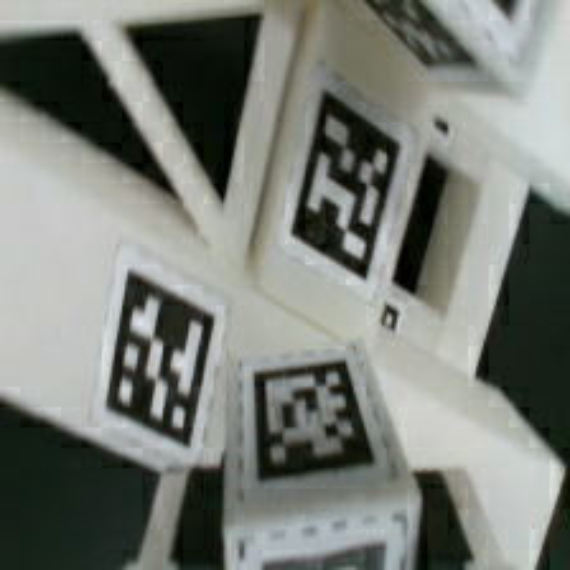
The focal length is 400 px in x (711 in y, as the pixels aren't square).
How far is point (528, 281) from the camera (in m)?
0.211
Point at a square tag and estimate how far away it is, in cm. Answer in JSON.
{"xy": [164, 332], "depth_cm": 9.3}
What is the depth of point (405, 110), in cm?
9.1
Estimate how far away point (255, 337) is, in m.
0.096
